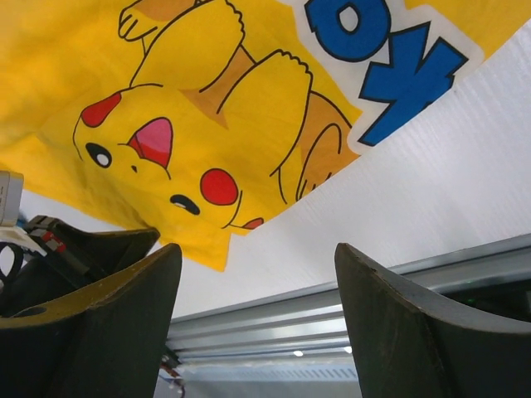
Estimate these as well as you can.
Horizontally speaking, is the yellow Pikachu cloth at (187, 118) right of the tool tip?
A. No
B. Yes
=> A
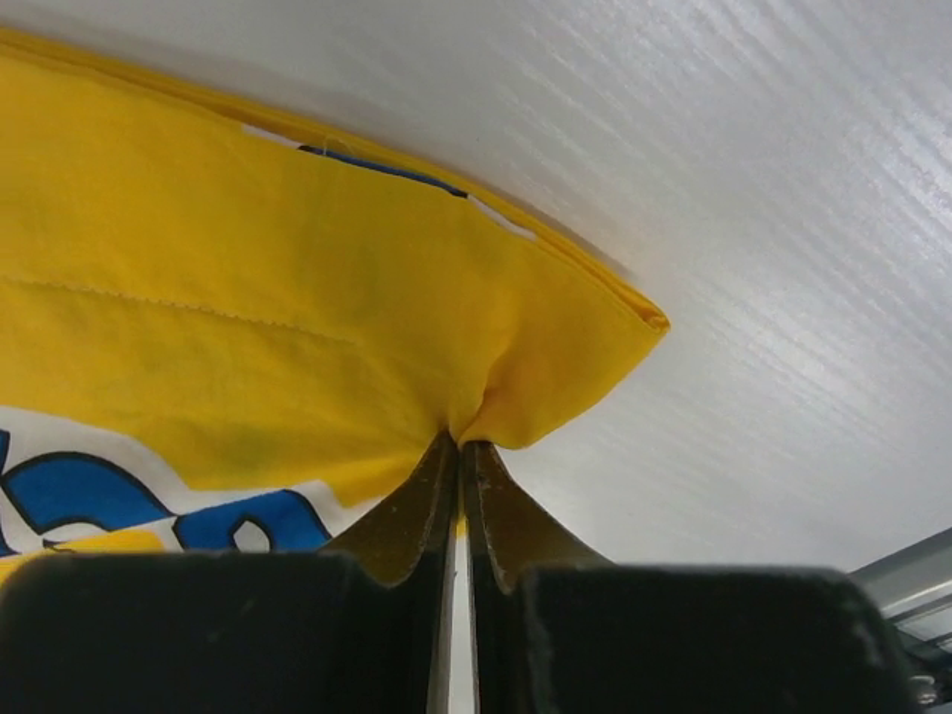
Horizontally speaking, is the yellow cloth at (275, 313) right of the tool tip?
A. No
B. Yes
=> A
